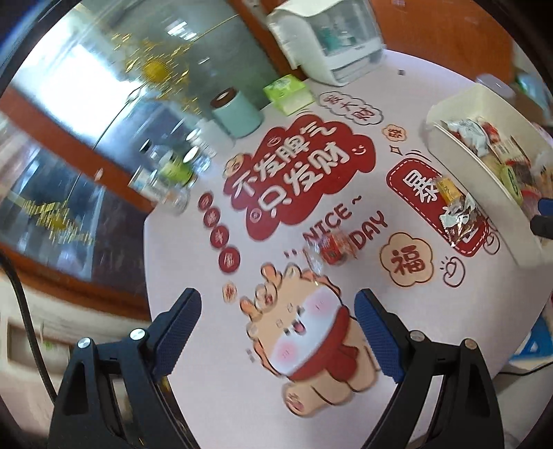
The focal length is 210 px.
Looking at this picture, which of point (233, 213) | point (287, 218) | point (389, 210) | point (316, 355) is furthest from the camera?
point (233, 213)

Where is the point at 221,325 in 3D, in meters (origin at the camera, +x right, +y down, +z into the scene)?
(-0.104, 0.176, 0.376)

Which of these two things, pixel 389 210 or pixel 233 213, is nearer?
pixel 389 210

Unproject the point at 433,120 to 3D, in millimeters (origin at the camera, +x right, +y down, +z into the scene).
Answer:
(283, -202, 258)

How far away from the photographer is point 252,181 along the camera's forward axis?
484 mm

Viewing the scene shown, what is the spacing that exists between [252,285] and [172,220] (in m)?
0.37

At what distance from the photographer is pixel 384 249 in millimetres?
295

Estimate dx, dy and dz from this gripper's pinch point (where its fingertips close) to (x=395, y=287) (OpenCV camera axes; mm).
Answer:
(174, 42, 136)

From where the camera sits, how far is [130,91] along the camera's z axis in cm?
39.6

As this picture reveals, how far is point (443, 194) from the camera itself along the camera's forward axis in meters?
0.26

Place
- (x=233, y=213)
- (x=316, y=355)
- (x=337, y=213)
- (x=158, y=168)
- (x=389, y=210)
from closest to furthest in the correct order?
(x=316, y=355) < (x=389, y=210) < (x=337, y=213) < (x=233, y=213) < (x=158, y=168)

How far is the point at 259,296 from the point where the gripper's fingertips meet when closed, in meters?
0.25

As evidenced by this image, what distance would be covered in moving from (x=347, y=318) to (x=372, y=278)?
0.228ft

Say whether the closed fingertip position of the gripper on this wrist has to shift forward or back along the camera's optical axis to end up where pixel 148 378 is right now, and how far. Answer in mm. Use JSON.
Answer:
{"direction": "back", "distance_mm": 83}

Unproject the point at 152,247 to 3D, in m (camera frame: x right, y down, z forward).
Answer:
(-0.387, 0.041, 0.595)

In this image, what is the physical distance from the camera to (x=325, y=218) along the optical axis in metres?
0.36

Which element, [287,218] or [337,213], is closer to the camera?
[337,213]

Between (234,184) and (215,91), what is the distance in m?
0.34

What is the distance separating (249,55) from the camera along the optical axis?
1.596 feet

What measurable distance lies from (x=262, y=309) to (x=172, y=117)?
1.950 ft

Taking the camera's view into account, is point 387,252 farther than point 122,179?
No

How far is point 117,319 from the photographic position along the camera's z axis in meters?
0.98

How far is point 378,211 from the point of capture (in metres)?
0.32

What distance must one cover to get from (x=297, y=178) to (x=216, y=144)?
0.970ft

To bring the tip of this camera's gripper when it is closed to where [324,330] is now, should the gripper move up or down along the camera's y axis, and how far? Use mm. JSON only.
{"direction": "down", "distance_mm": 109}

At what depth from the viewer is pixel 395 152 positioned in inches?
13.43

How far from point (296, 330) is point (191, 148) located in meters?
0.58
